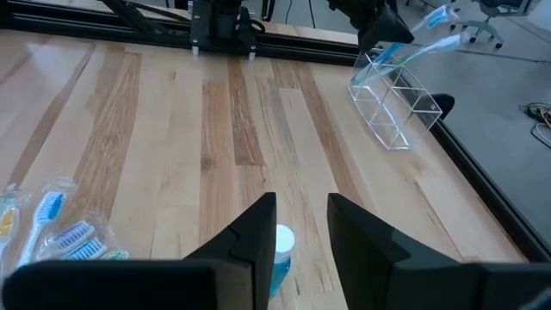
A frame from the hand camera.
### In 'from the camera, the small bottle at 284,232 is on the ___ of the blue-bristled brush at 48,210', which option is correct, right or left?
[a] left
[b] right
b

### Along the image's horizontal, which way should someone push the blue-bristled brush at 48,210 to move it toward the small bottle at 284,232, right or left?
[a] left
[b] right
b

